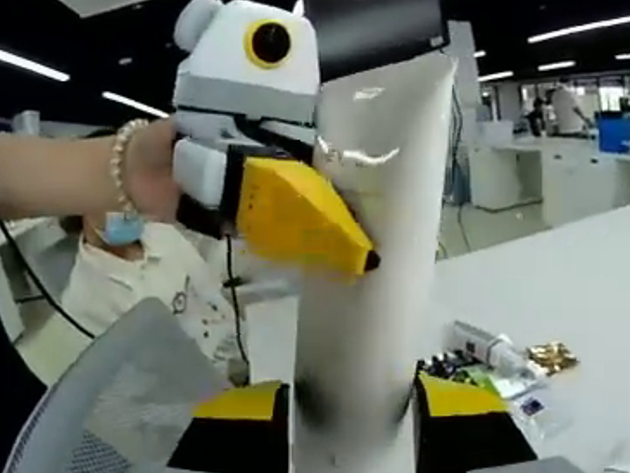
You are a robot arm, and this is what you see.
Input: How far away does the white tube at (371, 280) sit from the point where this was shot?
1. 93 mm 2. 62 mm 3. 41 mm 4. 139 mm
Output: 1.
Input: How far away does the spot at pixel (207, 321) sit from the point where this was shot?
1. 834 mm 2. 1210 mm
Output: 1.
Input: How far away does the spot at pixel (289, 209) sit from the point where this was shot?
1. 247 mm 2. 99 mm 3. 156 mm
Output: 2.
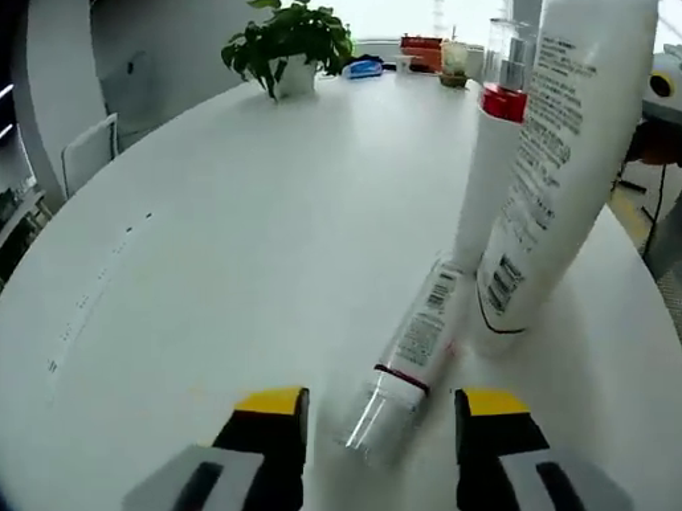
Input: How far away does the potted plant at (285, 41) sit from the point where this was shot?
1. 548 mm 2. 262 mm 3. 126 mm
Output: 1.
Input: How far away does the white table at (208, 240) sit from the point where this was shot?
1. 430 mm 2. 253 mm 3. 148 mm
Output: 2.
Input: How far away does the spot at pixel (374, 232) sit from the point where this was shot?
1. 423 mm 2. 234 mm
Output: 2.
